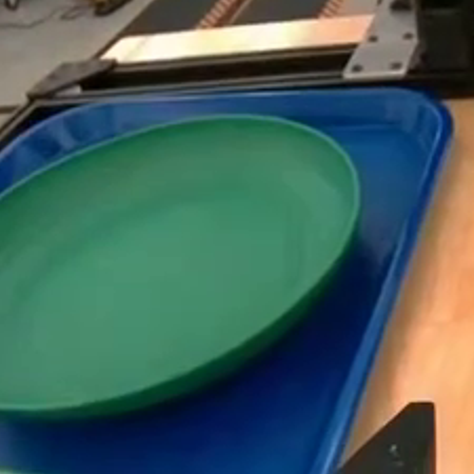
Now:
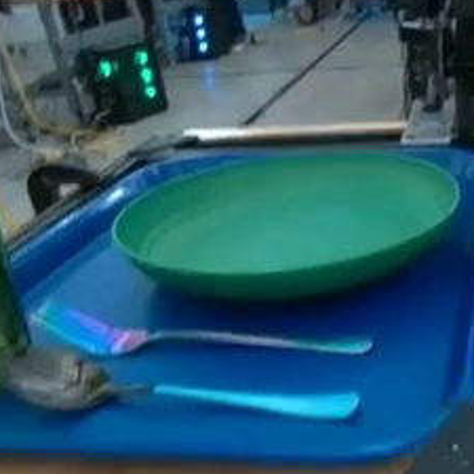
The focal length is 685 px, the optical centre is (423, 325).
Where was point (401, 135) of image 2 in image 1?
[347, 61]
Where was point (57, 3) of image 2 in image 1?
out of view
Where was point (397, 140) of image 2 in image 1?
[340, 70]
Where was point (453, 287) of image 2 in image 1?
[334, 373]
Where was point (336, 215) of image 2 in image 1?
[225, 221]
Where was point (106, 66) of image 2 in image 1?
out of view
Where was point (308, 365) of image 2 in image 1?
out of view
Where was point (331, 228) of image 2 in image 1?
[213, 247]
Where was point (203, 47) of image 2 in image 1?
out of view
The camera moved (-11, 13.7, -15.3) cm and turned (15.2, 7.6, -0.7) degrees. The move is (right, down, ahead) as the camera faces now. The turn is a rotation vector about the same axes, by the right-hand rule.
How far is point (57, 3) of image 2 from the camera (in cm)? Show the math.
In image 1: out of view, so can't triangulate
Depth by eye ≈ 449.0 cm
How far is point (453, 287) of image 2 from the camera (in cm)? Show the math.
In image 1: (334, 373)
Lens distortion: small
Without the rotation = (334, 373) rotated by (-15.2, -7.6, 0.7) degrees = (229, 566)
Disparity in y = 566 − 287 = 279 px
Pixels from centre = 566 − 325 = 241 px
Depth = (focal length × move down − pixels from centre × move ahead) / disparity = (685 × 13.7 − 241 × (-15.3)) / 279 = (9384.5 − (-3687.3)) / 279 = 13071.8 / 279 = 46.9 cm
